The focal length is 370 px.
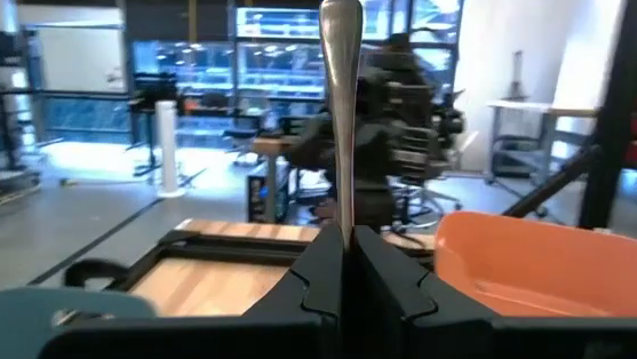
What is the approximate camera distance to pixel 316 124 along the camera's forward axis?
16.21 inches

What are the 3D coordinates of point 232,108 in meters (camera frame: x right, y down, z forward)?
(-0.951, -0.789, 4.071)

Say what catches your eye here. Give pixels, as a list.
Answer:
- slim metal utensil handle [342, 95]

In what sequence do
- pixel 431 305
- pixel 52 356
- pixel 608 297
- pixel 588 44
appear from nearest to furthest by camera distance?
pixel 52 356
pixel 431 305
pixel 608 297
pixel 588 44

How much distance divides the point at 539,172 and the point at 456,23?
1.88 meters

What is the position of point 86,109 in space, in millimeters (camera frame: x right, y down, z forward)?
(-2906, -879, 4547)

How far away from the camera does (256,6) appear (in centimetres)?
428.3

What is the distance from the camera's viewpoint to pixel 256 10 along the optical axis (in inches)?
168.76

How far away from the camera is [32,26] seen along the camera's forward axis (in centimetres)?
429.1

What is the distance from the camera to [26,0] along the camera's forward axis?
422.3 cm

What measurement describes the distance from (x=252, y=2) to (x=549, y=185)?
4.38 m

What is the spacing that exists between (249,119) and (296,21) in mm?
1316

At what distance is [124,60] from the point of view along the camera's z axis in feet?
14.46

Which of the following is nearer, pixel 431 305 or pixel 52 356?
pixel 52 356

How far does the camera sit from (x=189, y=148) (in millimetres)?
4625

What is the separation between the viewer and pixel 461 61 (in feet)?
13.78

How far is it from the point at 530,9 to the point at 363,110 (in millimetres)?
4385

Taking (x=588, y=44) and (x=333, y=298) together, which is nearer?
(x=333, y=298)
